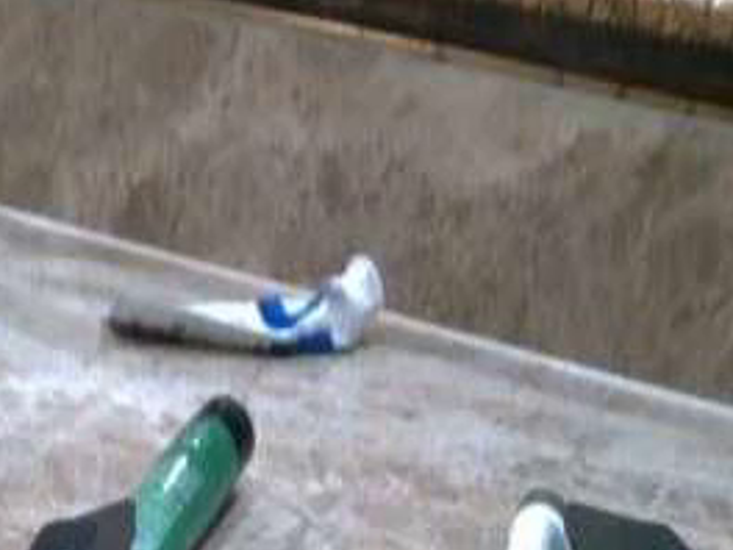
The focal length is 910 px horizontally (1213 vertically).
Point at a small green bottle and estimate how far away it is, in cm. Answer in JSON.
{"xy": [192, 490], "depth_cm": 30.2}
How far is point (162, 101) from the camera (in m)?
0.593
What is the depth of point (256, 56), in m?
0.574
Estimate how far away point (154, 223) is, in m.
0.603
